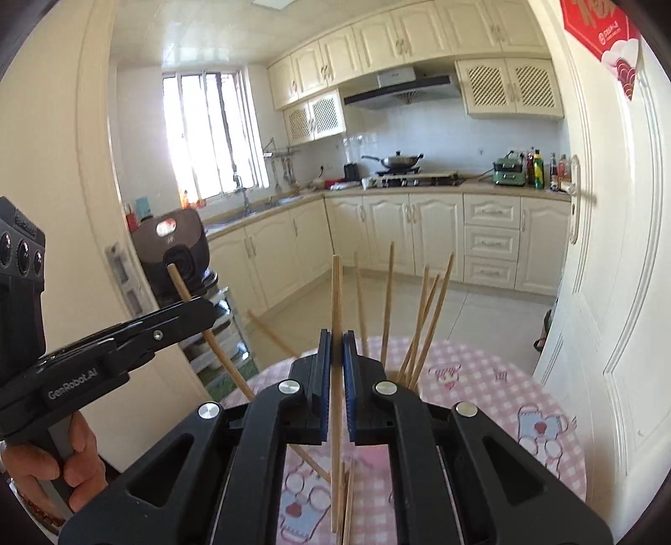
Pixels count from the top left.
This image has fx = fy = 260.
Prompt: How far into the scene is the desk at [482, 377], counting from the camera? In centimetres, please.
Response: around 32.9 centimetres

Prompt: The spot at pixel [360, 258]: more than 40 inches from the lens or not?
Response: yes

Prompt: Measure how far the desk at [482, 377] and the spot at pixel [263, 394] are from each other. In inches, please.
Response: around 15.0 inches

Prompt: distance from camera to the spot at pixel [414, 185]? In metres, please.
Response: around 1.813 metres

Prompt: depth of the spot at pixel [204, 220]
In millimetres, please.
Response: around 1984 millimetres

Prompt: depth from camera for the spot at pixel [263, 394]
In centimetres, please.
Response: around 7.3 centimetres

